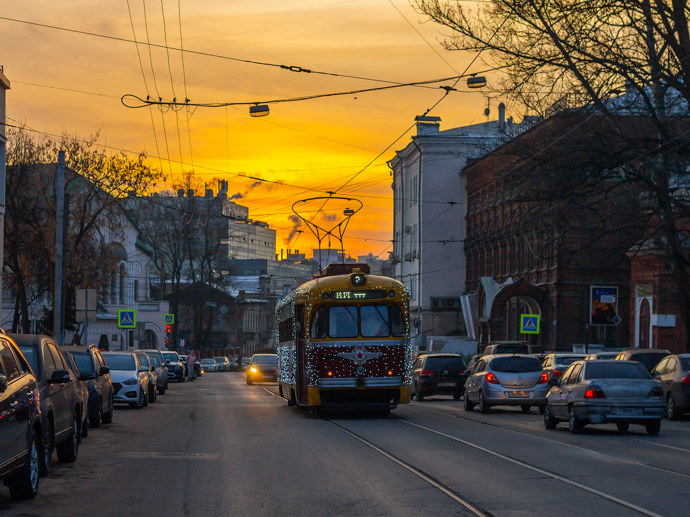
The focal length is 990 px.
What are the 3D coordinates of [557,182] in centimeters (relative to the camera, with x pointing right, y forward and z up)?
(562, 2603, 201)

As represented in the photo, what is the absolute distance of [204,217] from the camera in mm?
66637

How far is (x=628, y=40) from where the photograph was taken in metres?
24.4

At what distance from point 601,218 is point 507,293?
28561 millimetres

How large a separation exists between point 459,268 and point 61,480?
6761 centimetres

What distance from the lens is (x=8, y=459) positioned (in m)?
9.00

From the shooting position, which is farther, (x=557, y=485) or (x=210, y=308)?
(x=210, y=308)

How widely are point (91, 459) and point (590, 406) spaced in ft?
29.0

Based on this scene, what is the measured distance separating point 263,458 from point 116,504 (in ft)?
13.9

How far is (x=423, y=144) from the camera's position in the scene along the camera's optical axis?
77.7 meters

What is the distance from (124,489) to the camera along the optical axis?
10.7 meters

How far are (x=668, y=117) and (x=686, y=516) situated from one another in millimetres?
19453

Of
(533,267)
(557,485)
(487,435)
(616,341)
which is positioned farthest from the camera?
(533,267)

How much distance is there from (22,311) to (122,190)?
6901 millimetres

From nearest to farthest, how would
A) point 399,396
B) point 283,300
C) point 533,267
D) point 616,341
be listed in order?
point 399,396 → point 283,300 → point 616,341 → point 533,267

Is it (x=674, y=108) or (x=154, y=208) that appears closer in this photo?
(x=674, y=108)

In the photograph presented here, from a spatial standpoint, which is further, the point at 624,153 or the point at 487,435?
the point at 624,153

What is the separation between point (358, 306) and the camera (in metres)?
22.2

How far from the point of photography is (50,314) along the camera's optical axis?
4107cm

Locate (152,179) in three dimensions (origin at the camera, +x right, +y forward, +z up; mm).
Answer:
(-8296, 42594, 3428)

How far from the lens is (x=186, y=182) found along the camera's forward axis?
6267 cm

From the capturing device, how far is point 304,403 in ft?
73.4

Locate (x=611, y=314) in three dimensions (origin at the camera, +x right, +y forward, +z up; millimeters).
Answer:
(10758, 39700, -2254)
